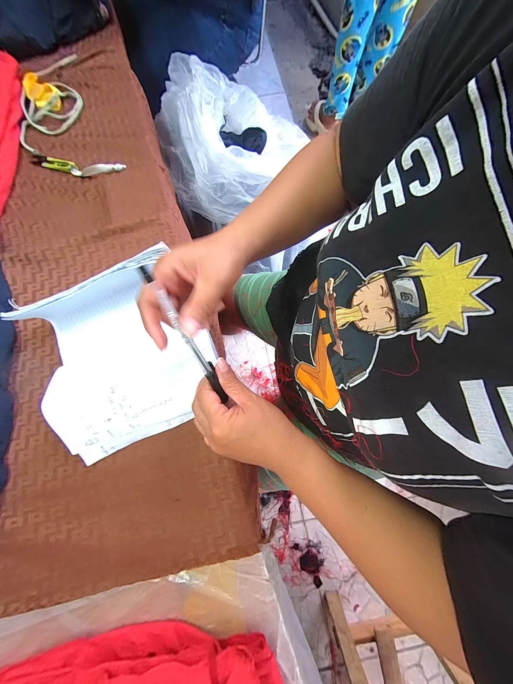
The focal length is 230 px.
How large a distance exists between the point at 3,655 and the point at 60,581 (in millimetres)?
95

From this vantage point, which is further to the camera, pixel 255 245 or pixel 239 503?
pixel 239 503

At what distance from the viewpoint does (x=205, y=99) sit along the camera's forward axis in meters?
0.441

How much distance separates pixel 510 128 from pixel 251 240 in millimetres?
168

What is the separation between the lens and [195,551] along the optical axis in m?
0.268

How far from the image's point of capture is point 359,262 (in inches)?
7.03

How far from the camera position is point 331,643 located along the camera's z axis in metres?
0.767

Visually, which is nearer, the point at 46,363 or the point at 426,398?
the point at 426,398

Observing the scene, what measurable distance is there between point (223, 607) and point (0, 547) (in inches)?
11.11

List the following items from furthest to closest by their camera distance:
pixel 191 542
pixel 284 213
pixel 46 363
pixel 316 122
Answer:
1. pixel 316 122
2. pixel 46 363
3. pixel 191 542
4. pixel 284 213

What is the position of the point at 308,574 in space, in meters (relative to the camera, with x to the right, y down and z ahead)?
(0.188, 0.837, 0.813)

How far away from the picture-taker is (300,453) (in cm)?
20.4

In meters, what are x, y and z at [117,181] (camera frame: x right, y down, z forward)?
(-0.243, -0.280, 0.395)

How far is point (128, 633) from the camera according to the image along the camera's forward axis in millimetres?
257

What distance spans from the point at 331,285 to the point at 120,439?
0.312 m

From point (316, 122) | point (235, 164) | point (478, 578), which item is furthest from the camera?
point (316, 122)

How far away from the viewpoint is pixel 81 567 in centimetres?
26.8

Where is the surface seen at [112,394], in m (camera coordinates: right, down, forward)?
(-0.175, 0.064, 0.275)

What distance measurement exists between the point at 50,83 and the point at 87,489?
29.64 inches

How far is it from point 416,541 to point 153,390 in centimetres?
29.2

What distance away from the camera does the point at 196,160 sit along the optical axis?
0.506m

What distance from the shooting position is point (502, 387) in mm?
118

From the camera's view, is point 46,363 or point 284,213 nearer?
point 284,213
